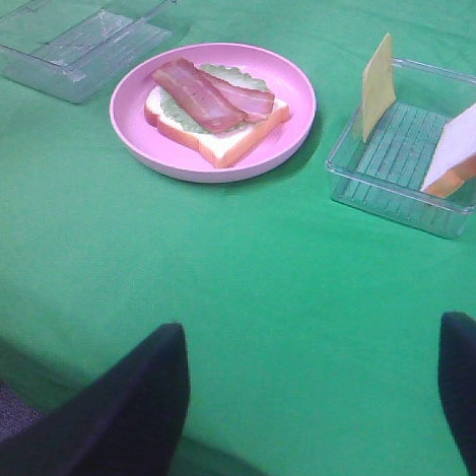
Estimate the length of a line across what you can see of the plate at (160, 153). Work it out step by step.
Actual size ≈ 20.1 cm
Edge pixels: (110, 112), (315, 112)
Size in the image = 315 − 110 = 205 px
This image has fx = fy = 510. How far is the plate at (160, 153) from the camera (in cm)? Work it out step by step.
Distance = focal length × actual size ÷ size in the image = 510 × 20.1 ÷ 205 = 50.0 cm
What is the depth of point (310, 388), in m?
0.360
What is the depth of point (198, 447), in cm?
34.3
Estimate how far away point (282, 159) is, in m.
0.483
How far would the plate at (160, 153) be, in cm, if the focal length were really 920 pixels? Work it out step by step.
Distance = focal length × actual size ÷ size in the image = 920 × 20.1 ÷ 205 = 90.2 cm
